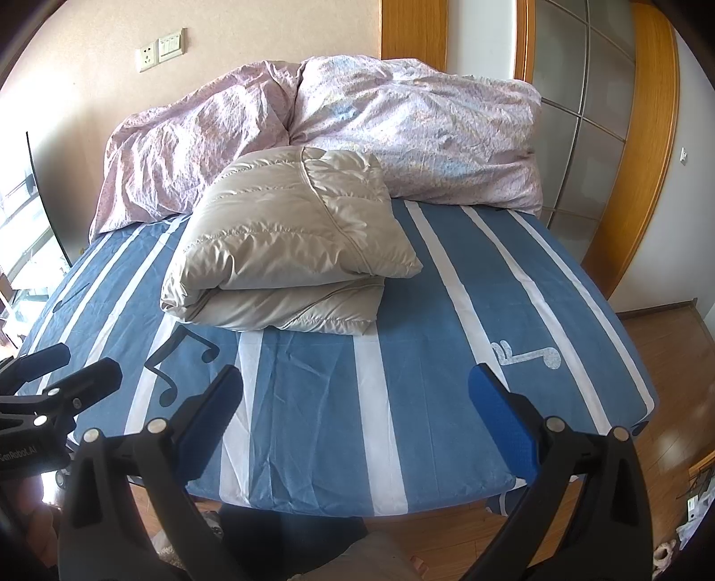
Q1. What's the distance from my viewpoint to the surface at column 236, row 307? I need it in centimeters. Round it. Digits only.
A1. 27

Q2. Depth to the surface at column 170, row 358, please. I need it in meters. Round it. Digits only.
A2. 0.27

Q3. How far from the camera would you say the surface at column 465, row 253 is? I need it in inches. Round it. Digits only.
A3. 17

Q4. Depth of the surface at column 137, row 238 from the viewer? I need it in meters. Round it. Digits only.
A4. 0.49

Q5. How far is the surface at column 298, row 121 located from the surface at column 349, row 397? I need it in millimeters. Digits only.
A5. 551

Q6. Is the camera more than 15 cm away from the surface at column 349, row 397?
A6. yes

